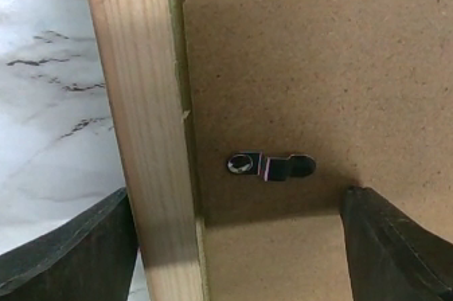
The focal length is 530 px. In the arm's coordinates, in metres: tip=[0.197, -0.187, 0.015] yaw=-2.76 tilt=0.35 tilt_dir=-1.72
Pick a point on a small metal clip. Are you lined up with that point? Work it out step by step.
Small metal clip: at (274, 168)
Going straight down, the gripper lands at: (244, 195)
Offset right in the picture ≈ 0.008 m
Offset up in the picture ≈ 0.010 m
Picture right, in the arm's axes = (cos(yaw), sin(yaw)) = (cos(-2.76), sin(-2.76)) = (-0.928, -0.372)
Picture up, in the arm's axes = (-sin(yaw), cos(yaw)) = (0.372, -0.928)
Move = offset right · picture right + offset up · picture up = 0.008 · (-0.928, -0.372) + 0.010 · (0.372, -0.928) = (-0.004, -0.012) m
Goal = tip + move = (0.197, -0.187) + (-0.004, -0.012) = (0.193, -0.199) m
Distance to move = √((-0.004)² + (-0.012)²) = 0.013 m
Lined up (within 0.02 m)? 0.013 < 0.02, so yes
